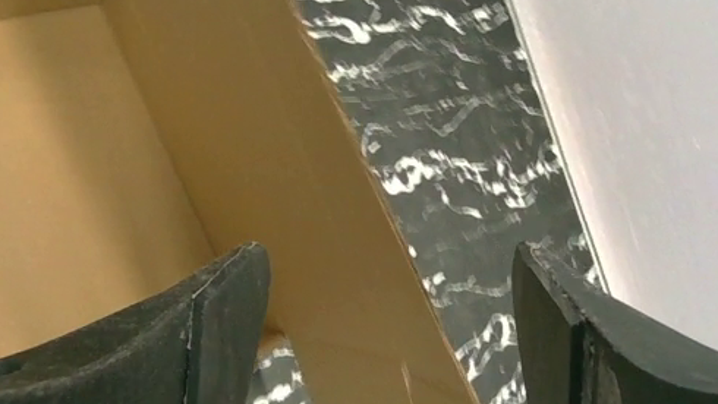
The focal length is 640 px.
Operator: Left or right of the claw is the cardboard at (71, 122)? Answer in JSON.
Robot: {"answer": "left"}
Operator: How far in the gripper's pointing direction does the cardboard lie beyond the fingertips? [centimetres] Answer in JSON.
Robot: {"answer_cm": 21.0}
